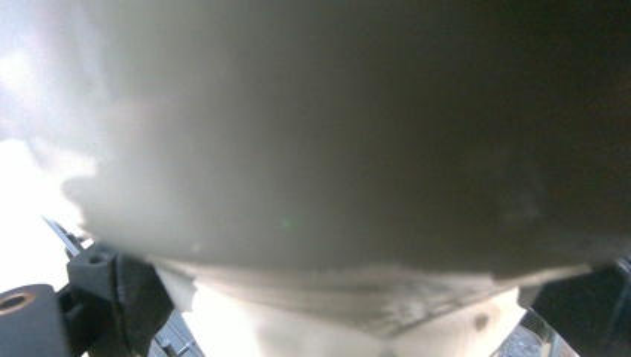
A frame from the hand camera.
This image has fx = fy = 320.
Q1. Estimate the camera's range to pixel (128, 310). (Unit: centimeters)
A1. Roughly 6.8 centimeters.

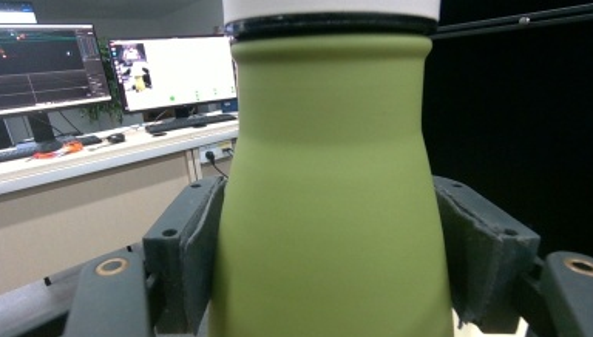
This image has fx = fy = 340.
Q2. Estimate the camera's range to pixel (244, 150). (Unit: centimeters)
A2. Roughly 7.6 centimeters.

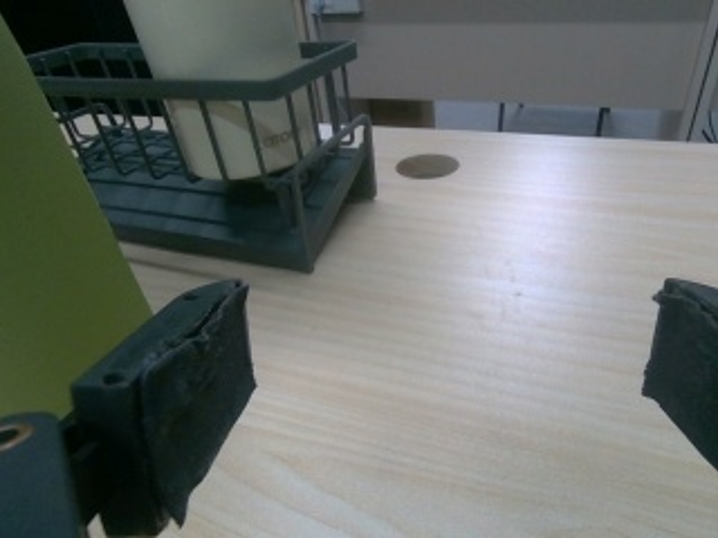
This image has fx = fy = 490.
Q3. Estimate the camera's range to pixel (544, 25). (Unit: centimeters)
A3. Roughly 134.1 centimeters.

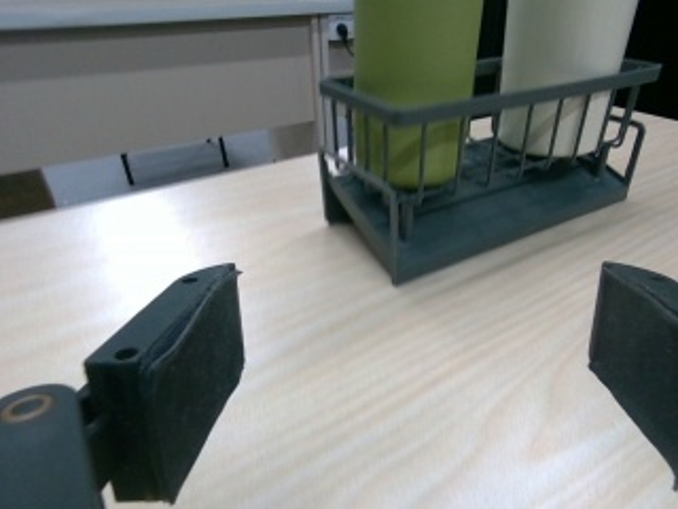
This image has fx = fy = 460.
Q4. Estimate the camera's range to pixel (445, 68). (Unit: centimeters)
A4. Roughly 23.6 centimeters.

